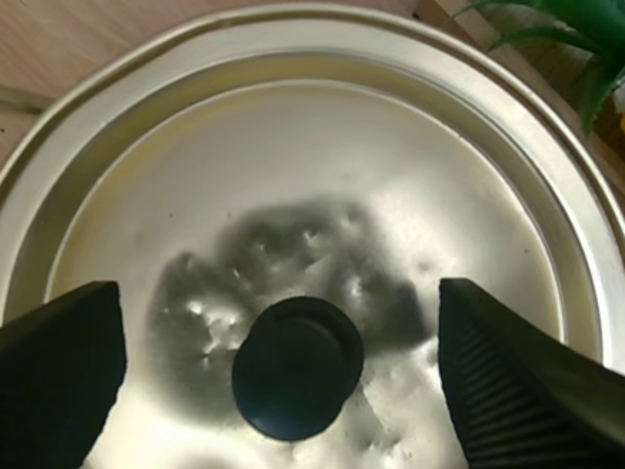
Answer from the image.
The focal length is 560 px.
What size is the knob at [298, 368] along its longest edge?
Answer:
33 millimeters.
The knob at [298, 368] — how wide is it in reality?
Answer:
23 millimeters.
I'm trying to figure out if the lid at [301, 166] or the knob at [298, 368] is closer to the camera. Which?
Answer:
The knob.
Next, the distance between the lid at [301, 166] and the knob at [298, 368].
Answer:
50 millimeters.
